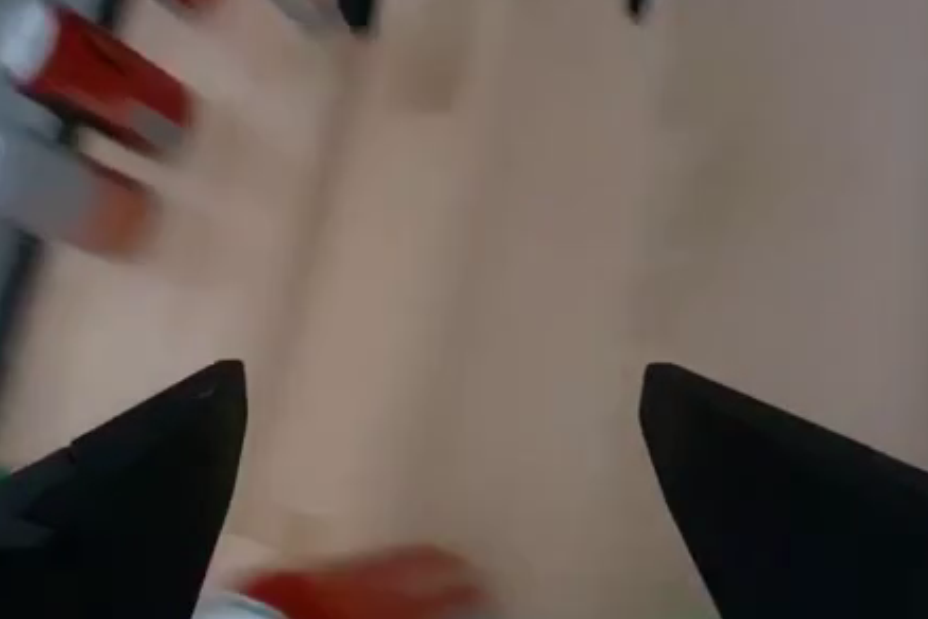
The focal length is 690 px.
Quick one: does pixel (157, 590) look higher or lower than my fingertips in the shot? lower
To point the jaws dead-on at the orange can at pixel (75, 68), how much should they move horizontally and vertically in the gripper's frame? left 20.6cm / up 3.3cm
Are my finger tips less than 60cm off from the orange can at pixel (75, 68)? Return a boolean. true
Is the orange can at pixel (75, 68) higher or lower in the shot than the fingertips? higher
